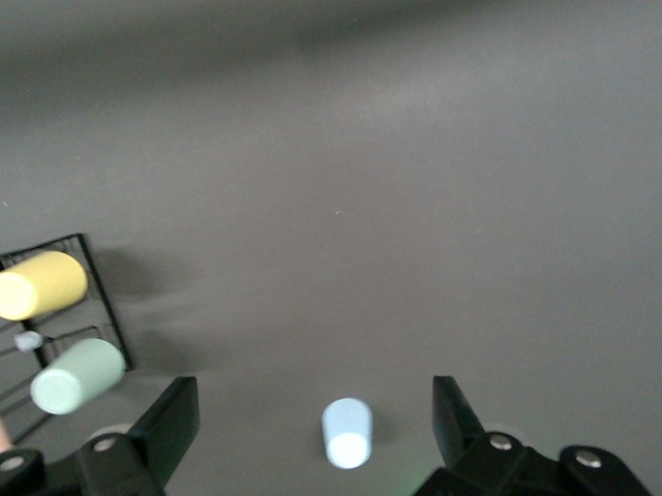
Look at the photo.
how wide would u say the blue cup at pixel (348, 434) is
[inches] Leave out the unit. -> 2.8
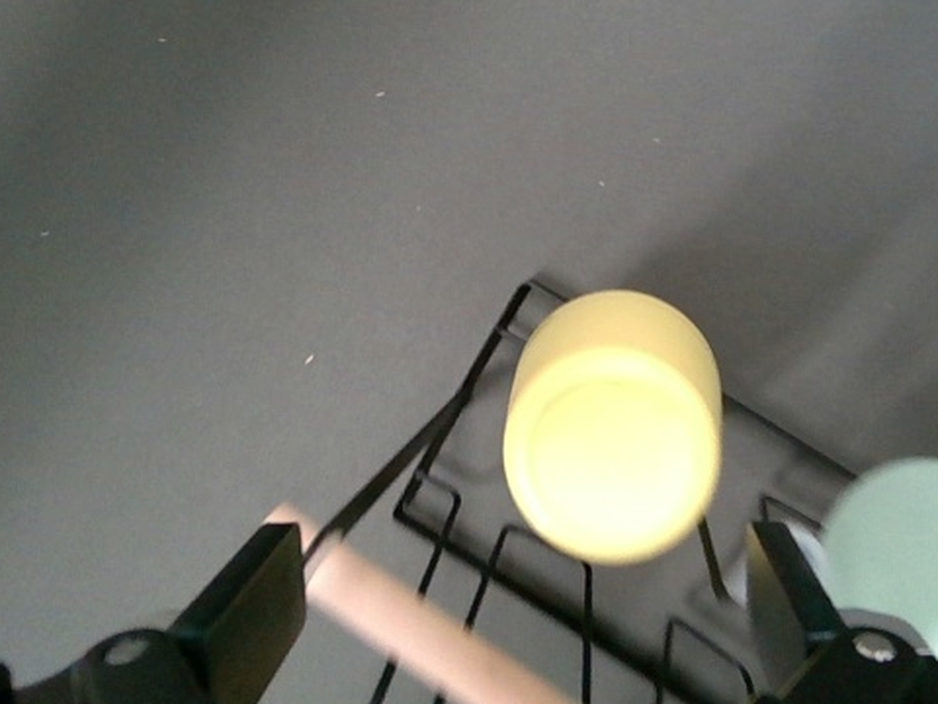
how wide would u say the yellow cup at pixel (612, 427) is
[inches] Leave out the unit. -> 2.2
